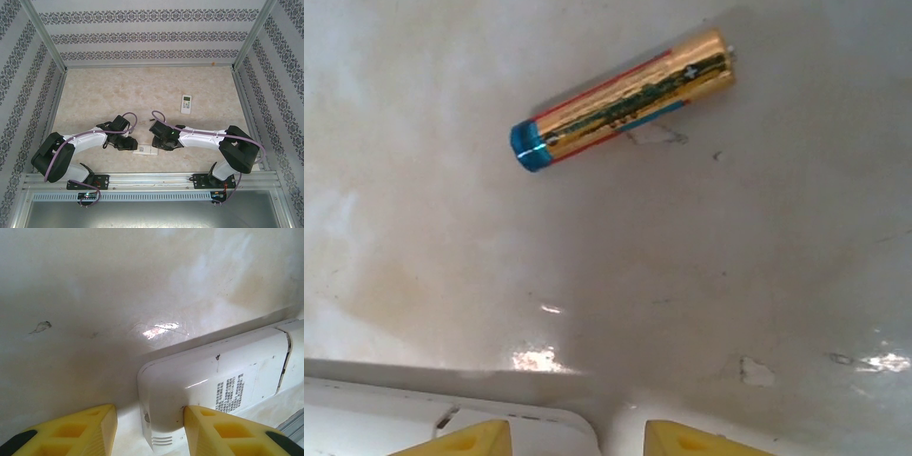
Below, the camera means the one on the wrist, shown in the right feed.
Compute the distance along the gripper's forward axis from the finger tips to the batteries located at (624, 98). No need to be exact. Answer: About 2 cm.
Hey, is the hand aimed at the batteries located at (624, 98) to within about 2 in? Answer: Nope.
